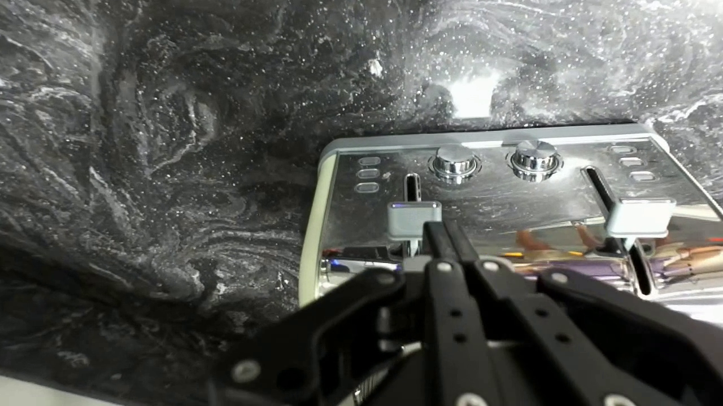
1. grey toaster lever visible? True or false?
True.
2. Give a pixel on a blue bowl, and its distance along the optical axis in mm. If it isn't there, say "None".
None
